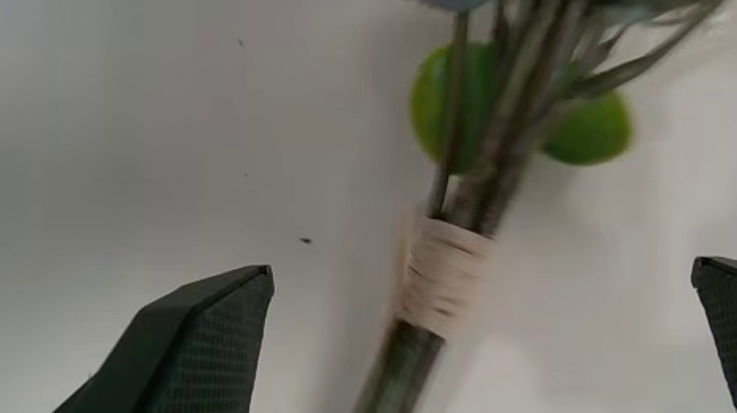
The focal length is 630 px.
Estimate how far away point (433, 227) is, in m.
0.134
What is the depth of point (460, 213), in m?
0.135
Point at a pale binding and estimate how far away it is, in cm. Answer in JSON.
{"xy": [442, 276], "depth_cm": 13.3}
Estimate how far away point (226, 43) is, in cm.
15.9
